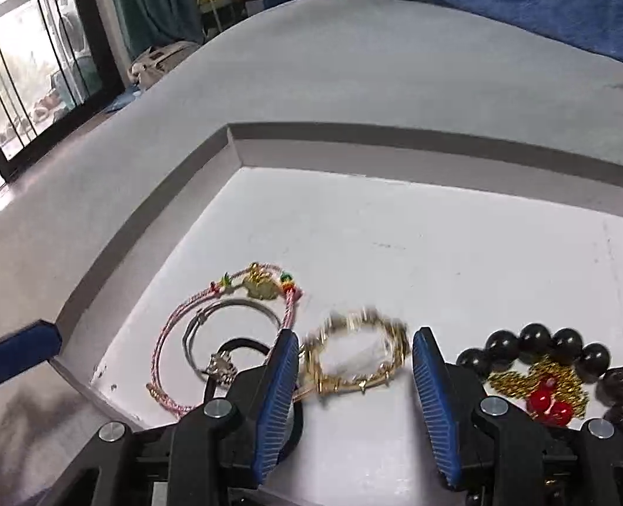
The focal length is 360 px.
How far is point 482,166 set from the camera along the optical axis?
0.614ft

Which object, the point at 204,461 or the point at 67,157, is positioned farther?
the point at 67,157

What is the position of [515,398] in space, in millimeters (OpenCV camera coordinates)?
(79, 58, 117)

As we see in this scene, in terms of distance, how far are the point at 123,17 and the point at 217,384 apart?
1.971 m

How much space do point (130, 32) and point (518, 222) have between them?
6.520 feet

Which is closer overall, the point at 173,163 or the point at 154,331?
the point at 154,331

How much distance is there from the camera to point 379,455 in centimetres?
11.6

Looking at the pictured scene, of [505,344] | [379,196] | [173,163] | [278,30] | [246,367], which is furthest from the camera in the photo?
[278,30]

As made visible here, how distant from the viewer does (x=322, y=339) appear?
0.155 metres

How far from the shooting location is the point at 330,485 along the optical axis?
112mm

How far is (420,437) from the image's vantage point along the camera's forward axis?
0.118 m

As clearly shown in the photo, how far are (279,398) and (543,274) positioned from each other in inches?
5.52

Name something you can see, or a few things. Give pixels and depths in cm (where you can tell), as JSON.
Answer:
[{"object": "pink cord bracelet", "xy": [169, 337]}, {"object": "black hair tie", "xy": [240, 349]}, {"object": "black bead bracelet", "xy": [551, 343]}, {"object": "red charm", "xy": [545, 398], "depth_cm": 10.9}, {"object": "silver bangle", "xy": [234, 314]}, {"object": "gold bracelet", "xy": [357, 355]}]

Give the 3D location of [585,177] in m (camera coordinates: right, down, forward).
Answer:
(0.156, -0.044, 0.161)

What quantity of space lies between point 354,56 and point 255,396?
44.4 centimetres

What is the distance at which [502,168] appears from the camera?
0.600ft

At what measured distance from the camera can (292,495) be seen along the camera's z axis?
0.365 feet

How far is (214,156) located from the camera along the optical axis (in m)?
0.236
